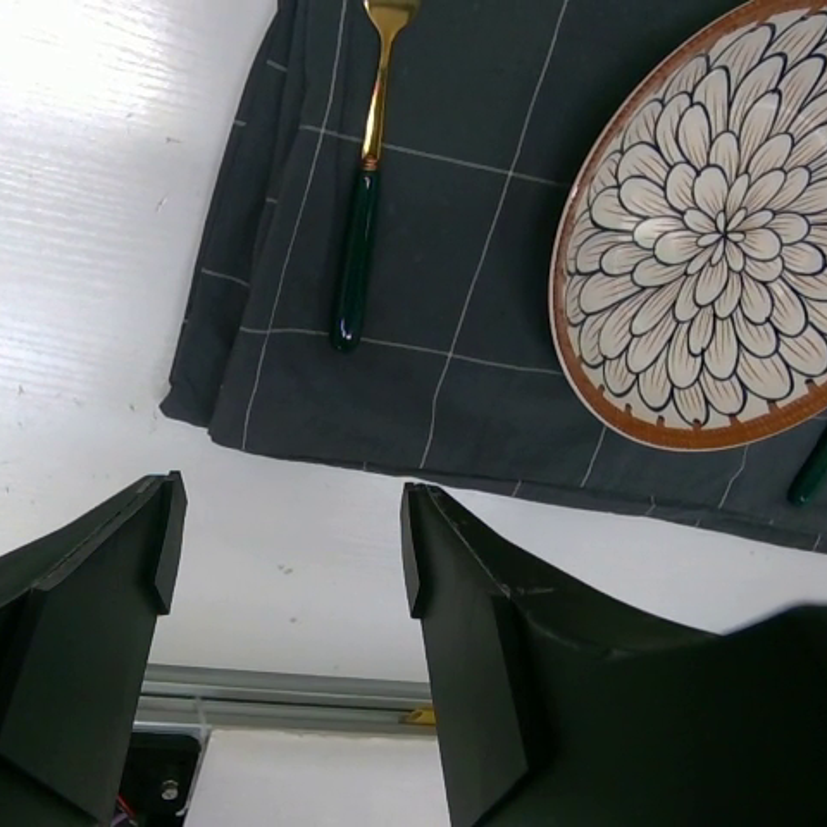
Which side of the fingers is the fork seen at (362, 192) on, and how far over, in mm?

25 millimeters to the right.

How far is the fork seen at (362, 192) beyond where the jaws currently end, along the gripper axis, in mm?

Around 176 millimeters.

